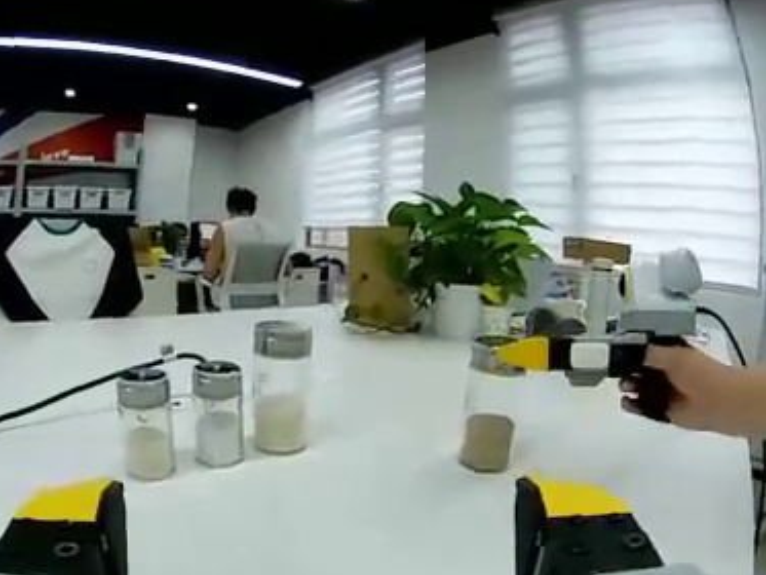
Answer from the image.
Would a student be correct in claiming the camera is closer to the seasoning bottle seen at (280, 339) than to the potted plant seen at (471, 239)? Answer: yes
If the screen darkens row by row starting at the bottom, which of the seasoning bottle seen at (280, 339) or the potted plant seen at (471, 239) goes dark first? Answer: the seasoning bottle
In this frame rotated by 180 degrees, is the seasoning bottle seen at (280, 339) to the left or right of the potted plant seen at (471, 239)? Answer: right
